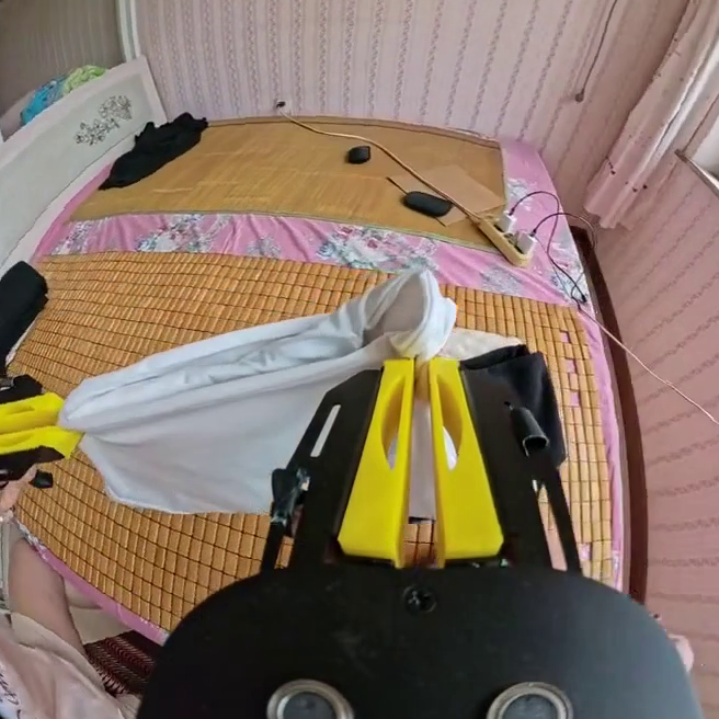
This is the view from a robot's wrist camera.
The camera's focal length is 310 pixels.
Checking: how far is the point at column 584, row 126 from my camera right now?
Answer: 93.1 centimeters
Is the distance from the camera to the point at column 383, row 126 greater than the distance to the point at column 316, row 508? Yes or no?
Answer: yes
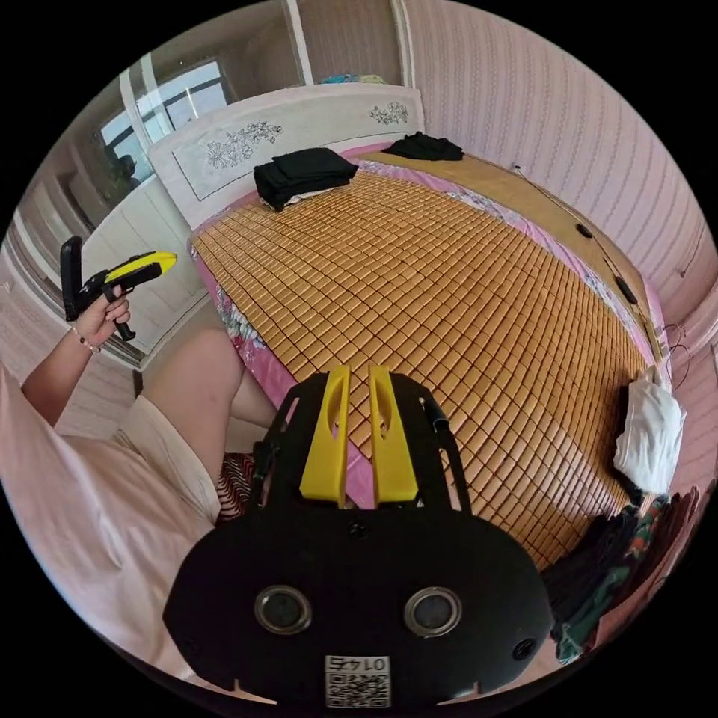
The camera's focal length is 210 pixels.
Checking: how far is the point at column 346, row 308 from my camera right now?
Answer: 40.1 centimeters
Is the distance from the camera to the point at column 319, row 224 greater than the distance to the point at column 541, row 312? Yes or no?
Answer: yes
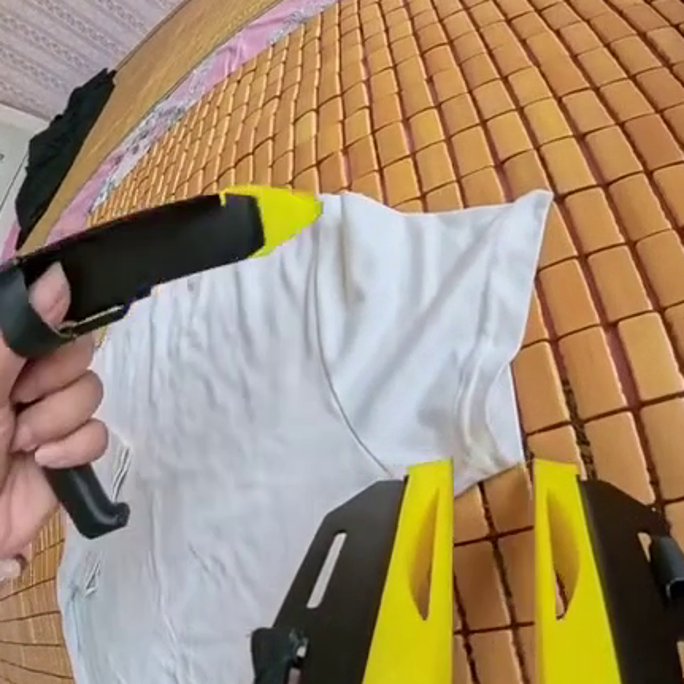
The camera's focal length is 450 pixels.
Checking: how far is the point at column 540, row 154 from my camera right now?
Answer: 22.0 centimeters
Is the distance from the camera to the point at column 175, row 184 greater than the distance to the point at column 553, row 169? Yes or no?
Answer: yes
